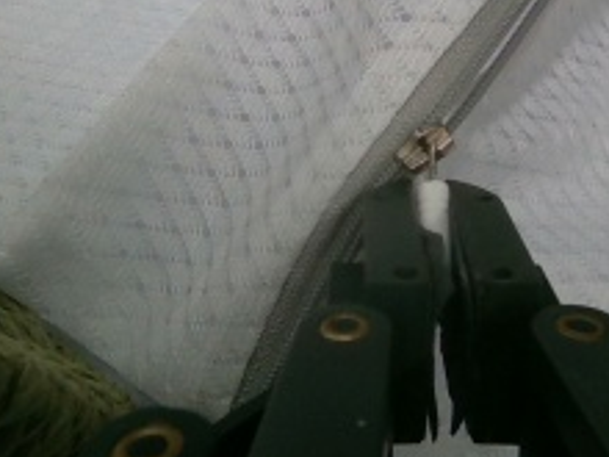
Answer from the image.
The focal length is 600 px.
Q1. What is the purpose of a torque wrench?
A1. A torque wrench is used to tighten a fastener to a specified torque.

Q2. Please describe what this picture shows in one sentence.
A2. A dark gripper is holding the white pull attached to a metal zipper slider on a grey zipper that runs along white patterned fabric, with a fuzzy green material in the lower left corner.

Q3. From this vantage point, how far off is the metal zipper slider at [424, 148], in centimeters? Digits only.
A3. 11.1

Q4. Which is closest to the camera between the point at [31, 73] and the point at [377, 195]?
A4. point at [377, 195]

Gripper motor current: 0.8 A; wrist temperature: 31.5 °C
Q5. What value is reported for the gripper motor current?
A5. The gripper motor current is reported as 0.8 A.

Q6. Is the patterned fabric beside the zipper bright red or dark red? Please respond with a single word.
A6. White

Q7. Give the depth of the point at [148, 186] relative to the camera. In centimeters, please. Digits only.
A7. 11.7

